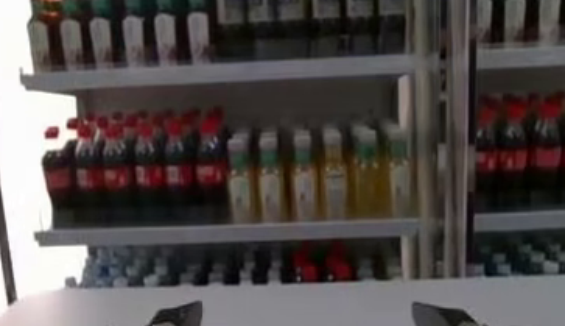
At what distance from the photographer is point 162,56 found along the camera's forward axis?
1168mm

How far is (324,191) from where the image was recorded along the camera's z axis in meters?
1.168

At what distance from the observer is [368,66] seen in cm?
112.3

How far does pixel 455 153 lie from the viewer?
1.029m

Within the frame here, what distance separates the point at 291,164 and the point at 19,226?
1154 millimetres

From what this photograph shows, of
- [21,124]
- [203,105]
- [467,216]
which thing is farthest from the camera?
[21,124]

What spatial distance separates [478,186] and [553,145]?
185 mm

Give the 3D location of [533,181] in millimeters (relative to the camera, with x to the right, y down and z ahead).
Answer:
(566, 43, 1162)

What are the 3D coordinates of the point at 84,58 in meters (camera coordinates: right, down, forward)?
(-0.458, -0.240, 1.192)

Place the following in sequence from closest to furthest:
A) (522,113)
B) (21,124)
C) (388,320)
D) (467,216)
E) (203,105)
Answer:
(388,320), (467,216), (522,113), (203,105), (21,124)

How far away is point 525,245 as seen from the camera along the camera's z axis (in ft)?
4.291

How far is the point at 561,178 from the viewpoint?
1162 mm

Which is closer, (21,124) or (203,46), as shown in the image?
(203,46)

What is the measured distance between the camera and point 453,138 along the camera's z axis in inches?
40.35

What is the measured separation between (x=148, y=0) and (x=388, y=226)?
0.737 meters

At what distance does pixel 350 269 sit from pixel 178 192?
46.6cm

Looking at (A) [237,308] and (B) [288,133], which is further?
(B) [288,133]

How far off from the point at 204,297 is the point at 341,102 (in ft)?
3.147

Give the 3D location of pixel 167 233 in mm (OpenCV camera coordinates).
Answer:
(-263, 160, 1161)

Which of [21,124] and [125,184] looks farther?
[21,124]

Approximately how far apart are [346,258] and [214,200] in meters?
0.361

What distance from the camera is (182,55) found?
3.869 ft

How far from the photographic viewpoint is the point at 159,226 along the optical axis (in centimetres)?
117.4
